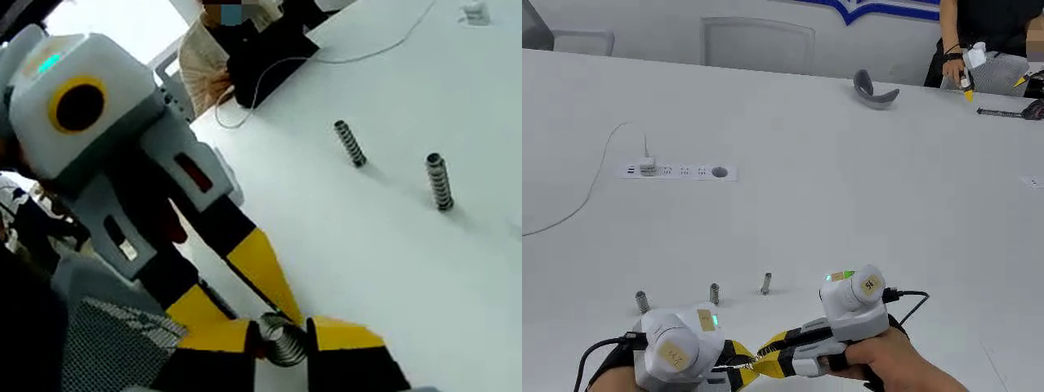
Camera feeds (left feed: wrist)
1. If I'm looking through this camera, how far away is the point at (250, 273)? Answer in mm.
The camera depth at the point at (250, 273) is 130 millimetres.
2. Measure the straight-line distance from the point at (123, 259) to the point at (38, 171). Answer in mm.
From the point at (123, 259) to the point at (38, 171) it is 60 millimetres.
3. Kindly provide the distance between the point at (471, 381) and the point at (50, 119). Answer in mm.
The distance from the point at (471, 381) to the point at (50, 119) is 268 millimetres.
